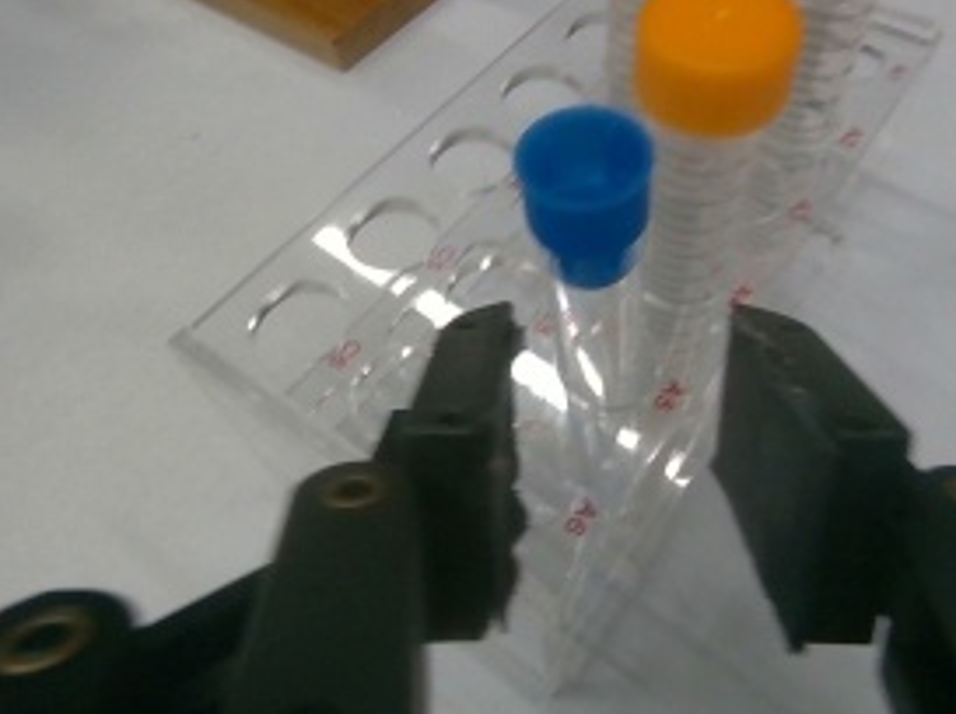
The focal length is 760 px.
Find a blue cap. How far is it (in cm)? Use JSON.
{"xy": [586, 152], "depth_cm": 8.8}
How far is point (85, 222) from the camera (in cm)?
24.0
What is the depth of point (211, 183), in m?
0.248
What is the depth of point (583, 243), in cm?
8.9
